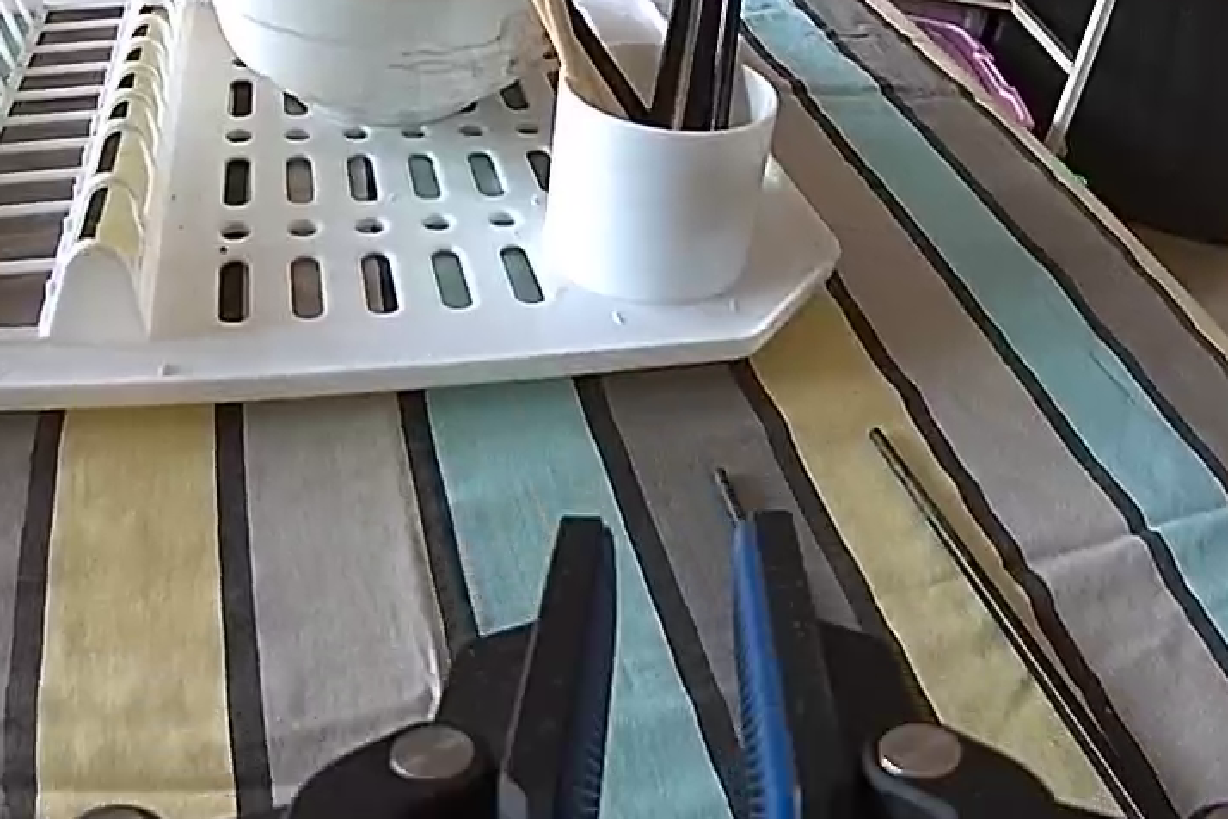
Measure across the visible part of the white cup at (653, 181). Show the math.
Physical span ≈ 6.4 cm
Opposite edges: (550, 174), (761, 190)
Span in the image = √((761 - 550)² + (190 - 174)²) = 212 px
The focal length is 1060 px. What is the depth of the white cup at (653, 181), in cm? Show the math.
Distance from the camera = focal length · physical span / span in the image = 1060 · 6.4 / 212 = 32.0 cm
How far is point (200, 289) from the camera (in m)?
0.298
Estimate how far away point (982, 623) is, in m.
0.260
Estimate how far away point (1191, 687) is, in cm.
25.1
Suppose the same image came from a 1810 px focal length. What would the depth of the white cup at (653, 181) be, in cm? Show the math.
Distance from the camera = focal length · physical span / span in the image = 1810 · 6.4 / 212 = 54.6 cm
